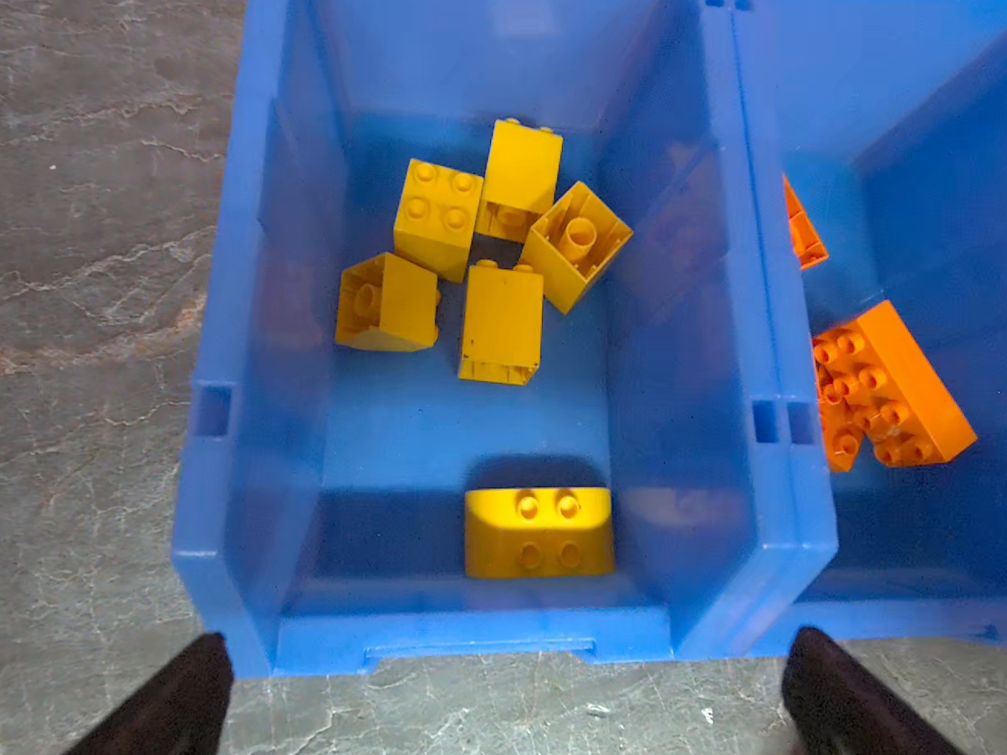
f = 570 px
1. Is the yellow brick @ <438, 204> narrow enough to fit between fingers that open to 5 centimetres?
yes
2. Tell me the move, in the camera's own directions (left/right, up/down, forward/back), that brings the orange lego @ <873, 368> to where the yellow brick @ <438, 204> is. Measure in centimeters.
left: 18.2 / up: 6.3 / back: 0.5
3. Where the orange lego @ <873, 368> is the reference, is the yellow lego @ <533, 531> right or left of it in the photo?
left
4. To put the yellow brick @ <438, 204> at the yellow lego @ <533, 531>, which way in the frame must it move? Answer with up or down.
down
